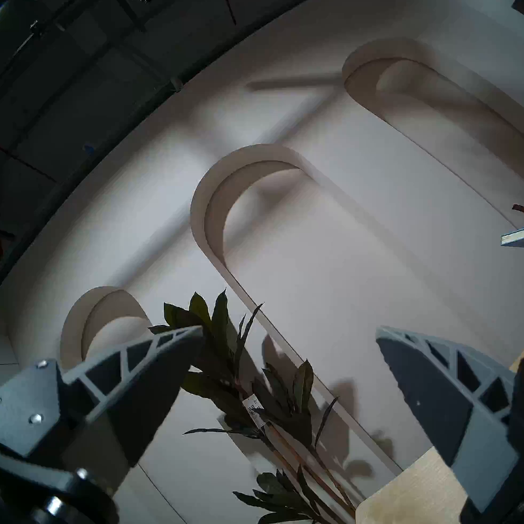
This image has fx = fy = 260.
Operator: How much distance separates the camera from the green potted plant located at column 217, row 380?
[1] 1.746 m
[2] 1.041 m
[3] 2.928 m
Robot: 2
